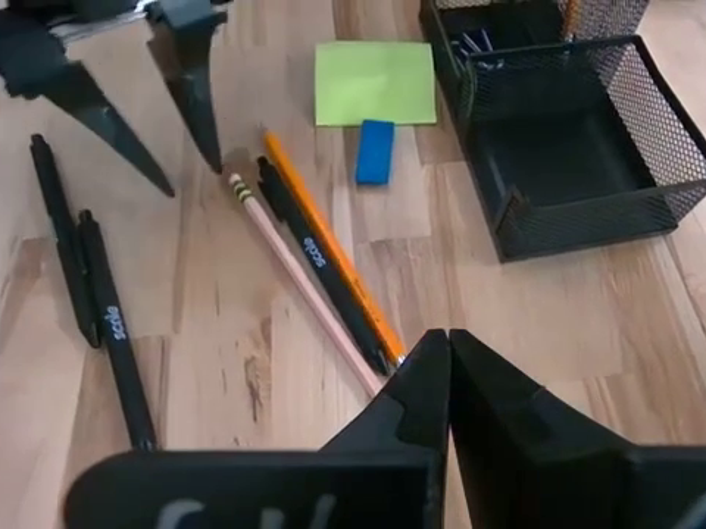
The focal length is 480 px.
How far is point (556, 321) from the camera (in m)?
0.245
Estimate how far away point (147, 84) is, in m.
0.308
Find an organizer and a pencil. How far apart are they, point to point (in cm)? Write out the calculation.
Organizer: pixel (596, 166), depth ≈ 29.0 cm
Pencil: pixel (361, 368), depth ≈ 22.8 cm
Offset in the image plane ≈ 17.5 cm
Depth offset = 29.0 − 22.8 = 6.2 cm
Distance = √(offset in the image plane² + depth offset²) = √(17.5² + 6.2²) = 18.6 cm
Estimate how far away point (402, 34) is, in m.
0.341
